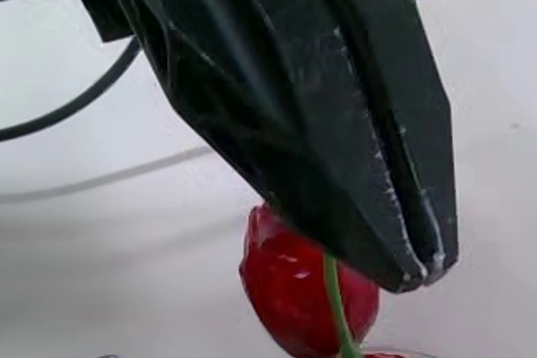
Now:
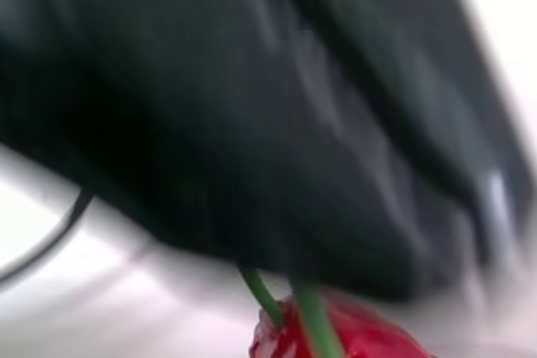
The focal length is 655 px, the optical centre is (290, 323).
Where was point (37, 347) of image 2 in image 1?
[21, 255]
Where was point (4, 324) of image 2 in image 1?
out of view
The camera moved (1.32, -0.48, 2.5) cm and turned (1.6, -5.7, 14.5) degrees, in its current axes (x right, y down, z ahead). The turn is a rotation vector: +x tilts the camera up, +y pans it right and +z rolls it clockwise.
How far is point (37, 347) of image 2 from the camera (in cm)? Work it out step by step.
Match in image 1: (21, 255)
Lens distortion: small
With the camera's turn undone = (21, 255) rotated by (-1.6, 5.7, -14.5) degrees = (88, 334)
Disparity in x = 88 - 37 = 51 px
Pixels from centre = 88 - 290 = -202 px
Depth = (focal length × move right - pixels from centre × move ahead) / disparity = (655 × 1.32 - (-202) × 2.5) / 51 = (864.6 - (-505)) / 51 = 1369.6 / 51 = 26.9 cm
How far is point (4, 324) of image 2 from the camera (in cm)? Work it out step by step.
Match in image 1: out of view, so can't triangulate
Depth by eye ≈ 27.7 cm
